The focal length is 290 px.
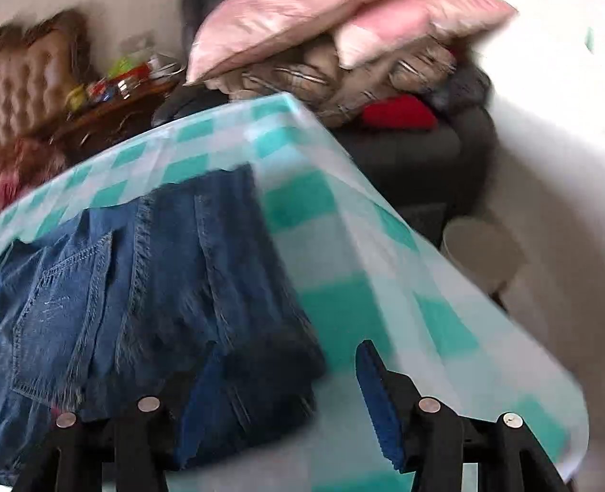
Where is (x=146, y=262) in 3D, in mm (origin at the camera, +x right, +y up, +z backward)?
(-93, -8, -159)

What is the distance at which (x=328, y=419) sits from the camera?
125mm

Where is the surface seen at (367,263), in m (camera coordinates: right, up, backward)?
(0.041, -0.011, -0.183)

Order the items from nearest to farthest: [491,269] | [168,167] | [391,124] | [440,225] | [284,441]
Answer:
[284,441]
[168,167]
[391,124]
[491,269]
[440,225]

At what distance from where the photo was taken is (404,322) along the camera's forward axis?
15.9 centimetres

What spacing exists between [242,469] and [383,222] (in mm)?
210

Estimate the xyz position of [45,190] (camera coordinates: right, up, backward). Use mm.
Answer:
(-474, 120, -388)

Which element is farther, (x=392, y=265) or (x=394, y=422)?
(x=392, y=265)

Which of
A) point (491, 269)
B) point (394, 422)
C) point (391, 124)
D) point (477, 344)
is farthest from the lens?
point (491, 269)

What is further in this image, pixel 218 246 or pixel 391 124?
pixel 391 124

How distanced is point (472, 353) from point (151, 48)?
60.86 inches

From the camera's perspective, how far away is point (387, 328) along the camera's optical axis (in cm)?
15.2

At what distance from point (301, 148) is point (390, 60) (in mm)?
471

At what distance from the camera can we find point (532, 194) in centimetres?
59.9

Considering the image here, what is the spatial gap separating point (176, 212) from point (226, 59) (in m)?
0.49

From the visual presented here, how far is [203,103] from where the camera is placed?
571mm

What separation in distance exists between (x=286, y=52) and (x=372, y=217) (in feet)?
1.85

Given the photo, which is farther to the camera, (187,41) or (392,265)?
(187,41)

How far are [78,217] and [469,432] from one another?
290 mm

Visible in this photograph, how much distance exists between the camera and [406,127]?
2.036 ft

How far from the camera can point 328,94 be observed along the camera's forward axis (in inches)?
23.61

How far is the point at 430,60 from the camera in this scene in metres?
0.56

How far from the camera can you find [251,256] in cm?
15.4
